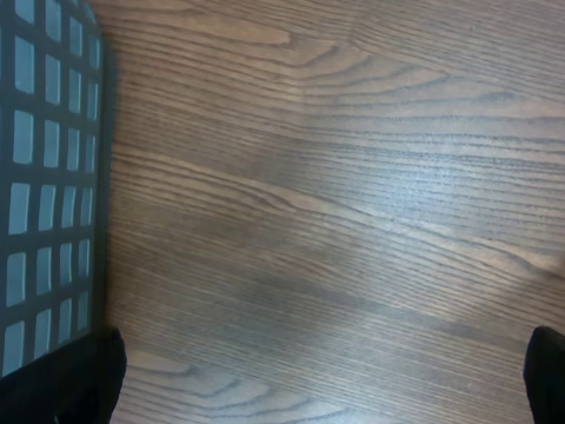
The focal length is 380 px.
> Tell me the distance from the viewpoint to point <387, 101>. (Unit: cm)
30.2 centimeters
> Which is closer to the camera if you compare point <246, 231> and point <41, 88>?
point <41, 88>
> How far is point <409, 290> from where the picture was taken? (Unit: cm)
30.2 centimeters
